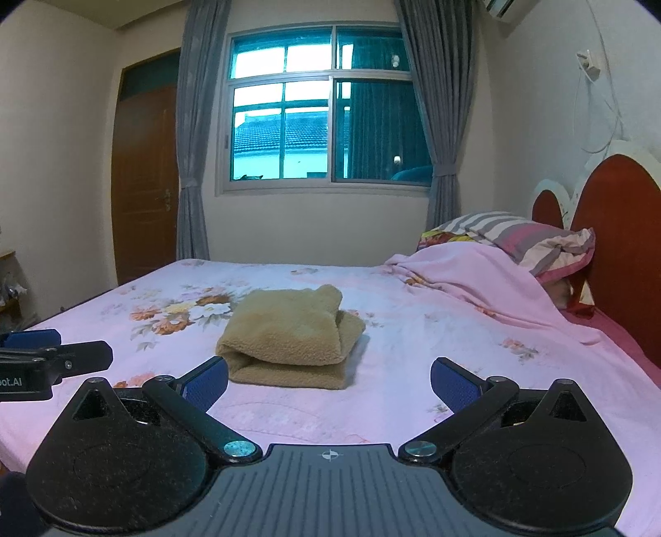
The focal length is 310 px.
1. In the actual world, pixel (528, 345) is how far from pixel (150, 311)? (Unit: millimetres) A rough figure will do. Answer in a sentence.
They're about 1078 millimeters apart.
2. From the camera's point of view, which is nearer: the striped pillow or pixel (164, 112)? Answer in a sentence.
It looks like the striped pillow is nearer.
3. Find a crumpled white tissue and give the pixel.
This photo doesn't show any crumpled white tissue.
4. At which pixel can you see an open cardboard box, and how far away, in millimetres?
The camera can't see the open cardboard box from here.
